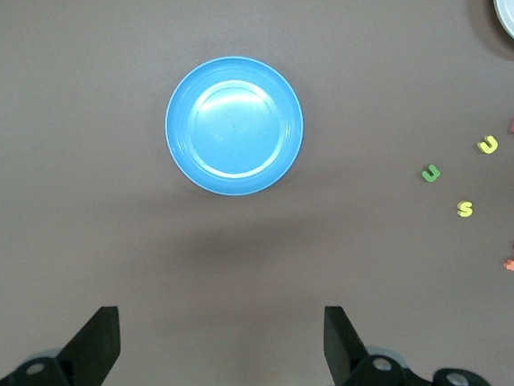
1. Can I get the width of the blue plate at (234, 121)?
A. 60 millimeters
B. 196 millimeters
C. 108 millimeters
B. 196 millimeters
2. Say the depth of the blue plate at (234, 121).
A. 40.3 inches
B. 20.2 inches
B. 20.2 inches
